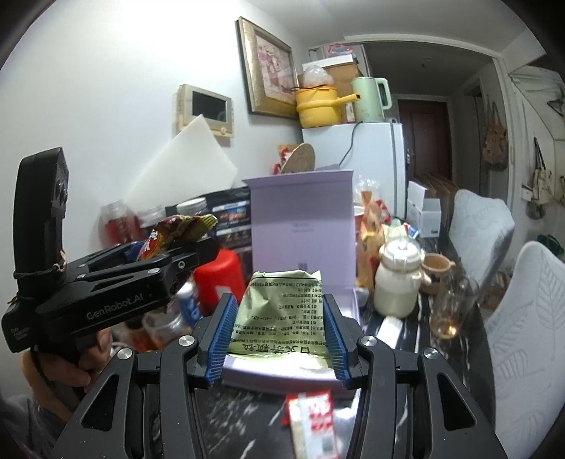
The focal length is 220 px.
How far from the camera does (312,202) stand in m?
0.443

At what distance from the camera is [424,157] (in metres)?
2.841

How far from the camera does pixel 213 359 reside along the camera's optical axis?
0.070 metres

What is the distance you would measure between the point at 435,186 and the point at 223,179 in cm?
108.4

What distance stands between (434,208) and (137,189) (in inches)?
36.60

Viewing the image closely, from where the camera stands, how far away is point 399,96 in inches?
103.08

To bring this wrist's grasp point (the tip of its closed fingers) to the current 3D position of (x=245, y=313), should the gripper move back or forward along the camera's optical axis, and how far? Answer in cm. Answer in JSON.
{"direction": "back", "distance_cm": 2.5}

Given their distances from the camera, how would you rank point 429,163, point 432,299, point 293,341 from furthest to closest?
point 429,163 > point 432,299 > point 293,341

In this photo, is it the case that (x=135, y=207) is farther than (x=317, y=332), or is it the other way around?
(x=135, y=207)

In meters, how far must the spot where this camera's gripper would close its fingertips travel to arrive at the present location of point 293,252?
0.328

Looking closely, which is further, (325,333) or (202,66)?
(202,66)

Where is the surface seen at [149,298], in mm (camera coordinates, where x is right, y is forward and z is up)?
(-65, 94, -29)

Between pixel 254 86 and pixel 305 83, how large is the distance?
0.310 metres

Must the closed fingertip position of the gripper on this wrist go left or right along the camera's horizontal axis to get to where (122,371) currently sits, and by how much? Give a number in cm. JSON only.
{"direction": "left", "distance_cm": 5.4}

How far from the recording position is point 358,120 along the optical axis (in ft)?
2.961

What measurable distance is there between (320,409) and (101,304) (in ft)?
0.894

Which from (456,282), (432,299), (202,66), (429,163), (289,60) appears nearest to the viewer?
(456,282)

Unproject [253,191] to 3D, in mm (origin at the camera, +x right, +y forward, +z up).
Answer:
(-54, 476, 110)

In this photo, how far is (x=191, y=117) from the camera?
51.2 cm

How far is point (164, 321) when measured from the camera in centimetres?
31.3

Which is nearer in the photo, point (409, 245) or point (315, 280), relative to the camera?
point (315, 280)

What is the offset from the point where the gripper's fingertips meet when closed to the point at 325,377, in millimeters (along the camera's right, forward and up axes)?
(63, 119, -148)

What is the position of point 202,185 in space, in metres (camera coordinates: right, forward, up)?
(-0.216, 0.583, 0.157)

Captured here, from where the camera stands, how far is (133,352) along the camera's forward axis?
0.201 feet

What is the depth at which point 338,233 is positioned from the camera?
431mm

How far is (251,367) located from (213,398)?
0.299 ft

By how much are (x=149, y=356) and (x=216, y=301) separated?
35.0 centimetres
